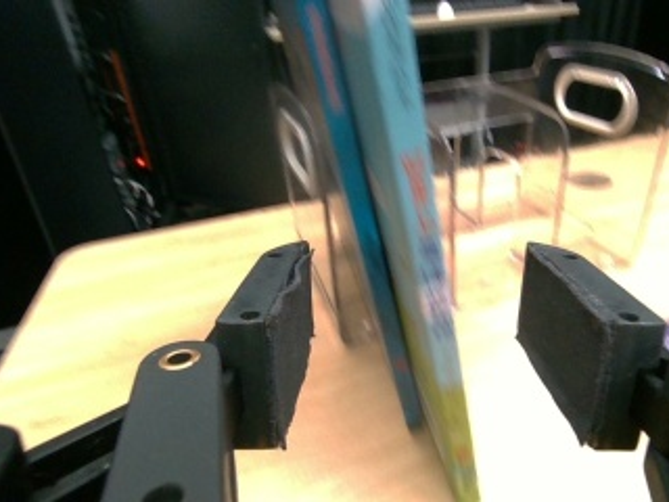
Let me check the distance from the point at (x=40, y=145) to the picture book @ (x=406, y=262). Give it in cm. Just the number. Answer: 140.7
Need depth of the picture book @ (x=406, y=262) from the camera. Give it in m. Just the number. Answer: 0.134
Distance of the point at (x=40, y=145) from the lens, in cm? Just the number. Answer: 126.2
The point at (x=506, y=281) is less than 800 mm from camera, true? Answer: Yes
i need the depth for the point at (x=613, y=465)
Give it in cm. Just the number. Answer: 20.4
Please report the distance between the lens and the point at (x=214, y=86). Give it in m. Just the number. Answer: 1.636
